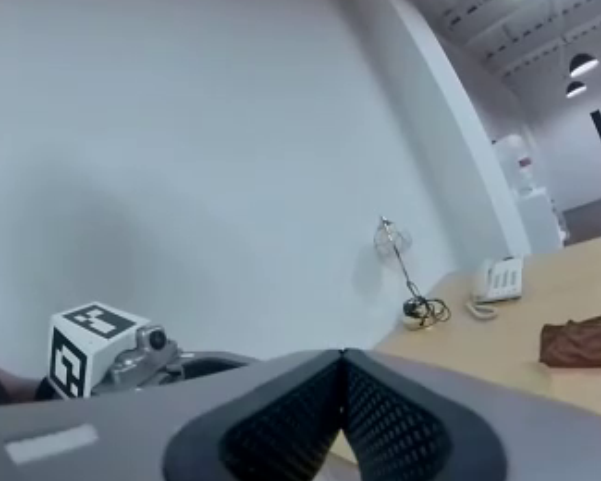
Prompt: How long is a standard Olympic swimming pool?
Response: A standard Olympic swimming pool is 50 metres long.

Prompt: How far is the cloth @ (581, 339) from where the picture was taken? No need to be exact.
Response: 0.38 meters

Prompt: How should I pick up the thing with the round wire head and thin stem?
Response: Hold it by its stem or base rather than the wire head, which could bend, and keep the loose cord from snagging.

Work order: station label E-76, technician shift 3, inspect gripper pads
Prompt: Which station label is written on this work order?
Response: E-76

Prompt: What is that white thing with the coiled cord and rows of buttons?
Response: It looks like a corded desk telephone.

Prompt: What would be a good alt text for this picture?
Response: A tilted gripper's-eye view of a light wooden table against a plain pale wall, with a few household items on it.

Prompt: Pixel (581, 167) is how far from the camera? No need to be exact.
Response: 3.42 meters

